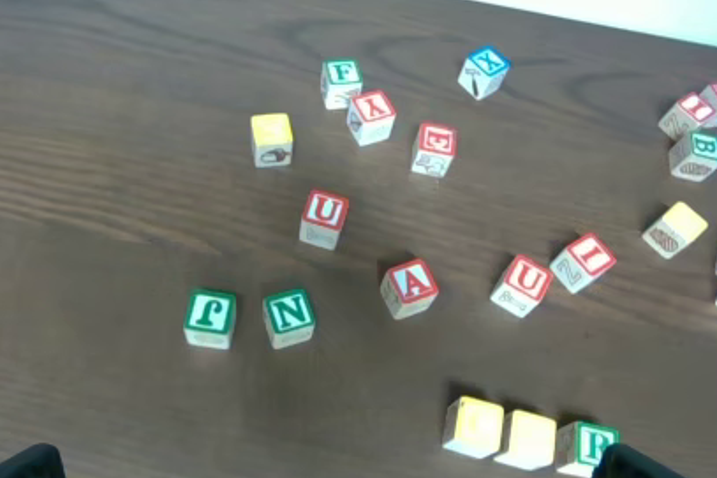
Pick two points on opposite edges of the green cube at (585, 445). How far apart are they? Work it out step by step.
Physical size ≈ 3.5 cm
Edge pixels: (578, 475), (591, 423)
Apparent size = √((591 - 578)² + (475 - 423)²) = 54 px
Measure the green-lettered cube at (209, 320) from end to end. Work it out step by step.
Physical size ≈ 3.9 cm
Edge pixels: (206, 347), (214, 291)
Apparent size = √((214 - 206)² + (347 - 291)²) = 57 px
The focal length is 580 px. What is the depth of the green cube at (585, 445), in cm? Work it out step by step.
Depth = focal length · physical size / apparent size = 580 · 3.5 / 54 = 37.6 cm
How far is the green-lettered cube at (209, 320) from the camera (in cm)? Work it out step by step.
Depth = focal length · physical size / apparent size = 580 · 3.9 / 57 = 39.7 cm
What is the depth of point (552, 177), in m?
0.508
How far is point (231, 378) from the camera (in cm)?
39.7
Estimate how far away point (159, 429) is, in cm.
37.7
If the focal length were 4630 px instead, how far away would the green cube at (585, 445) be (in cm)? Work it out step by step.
Depth = focal length · physical size / apparent size = 4630 · 3.5 / 54 = 300.1 cm
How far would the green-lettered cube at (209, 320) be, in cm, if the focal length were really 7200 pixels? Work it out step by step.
Depth = focal length · physical size / apparent size = 7200 · 3.9 / 57 = 492.6 cm
